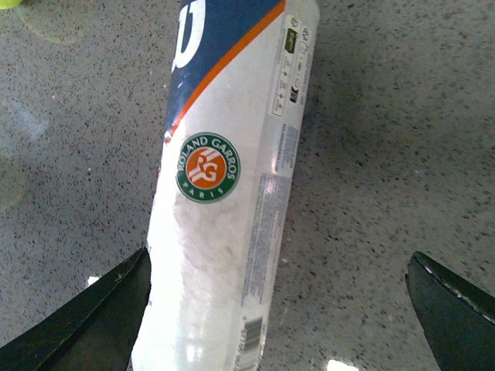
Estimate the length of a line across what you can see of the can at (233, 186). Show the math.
Real size ≈ 6.4 cm
Edges: (159, 176), (289, 194)
Apparent size = √((289 − 159)² + (194 − 176)²) = 131 px
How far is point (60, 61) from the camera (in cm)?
26.6
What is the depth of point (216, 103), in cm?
13.1
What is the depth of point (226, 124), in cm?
13.1
